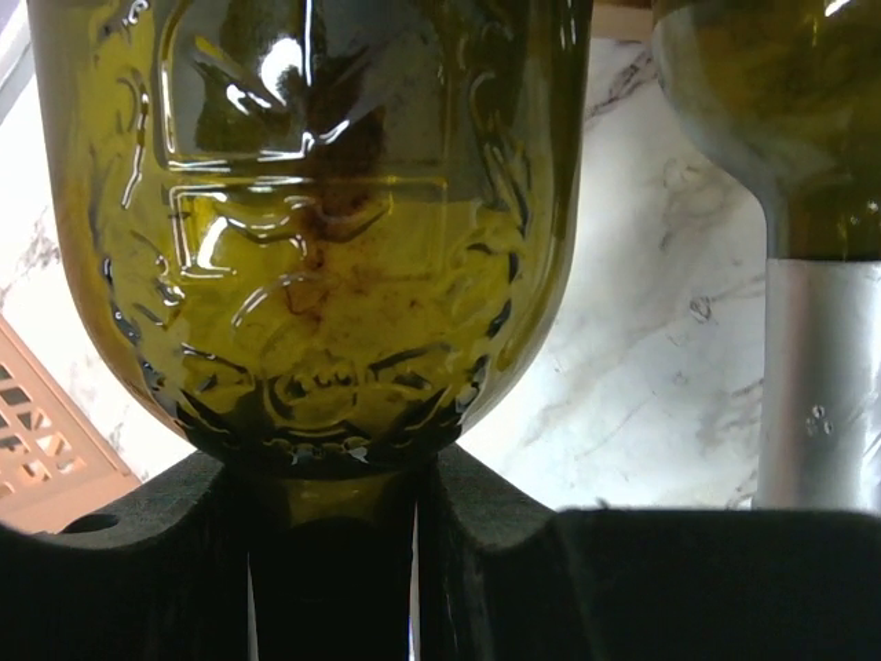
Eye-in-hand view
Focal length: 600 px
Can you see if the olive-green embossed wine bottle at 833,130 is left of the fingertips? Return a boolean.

false

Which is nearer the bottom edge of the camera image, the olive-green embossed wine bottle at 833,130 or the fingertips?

the fingertips

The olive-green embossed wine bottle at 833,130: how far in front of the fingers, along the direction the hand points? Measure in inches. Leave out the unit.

0.4

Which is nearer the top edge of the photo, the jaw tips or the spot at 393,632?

the jaw tips

